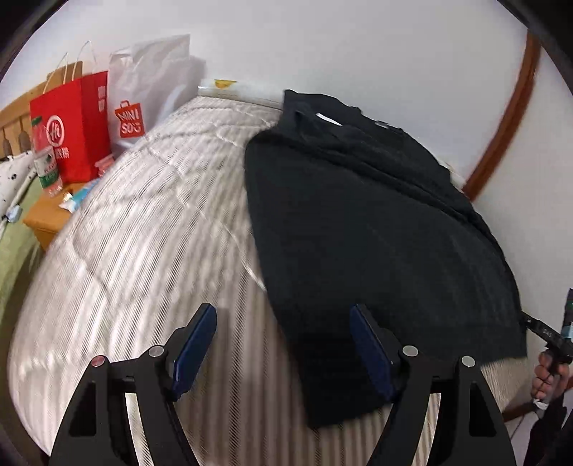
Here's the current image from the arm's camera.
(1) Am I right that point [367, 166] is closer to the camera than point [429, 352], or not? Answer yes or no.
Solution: No.
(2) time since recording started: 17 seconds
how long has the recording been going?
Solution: 17 seconds
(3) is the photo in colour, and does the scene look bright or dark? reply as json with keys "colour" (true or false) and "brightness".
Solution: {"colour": true, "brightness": "bright"}
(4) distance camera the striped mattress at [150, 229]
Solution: Looks like 5.6 inches.
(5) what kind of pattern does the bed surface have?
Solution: it has wavy lines running along it.
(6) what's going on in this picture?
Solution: a dark piece of clothing is spread out on a pale bed, with shopping bags in the far left corner and black gripper jaws in the foreground.
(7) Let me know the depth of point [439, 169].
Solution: It's roughly 18.8 inches from the lens.
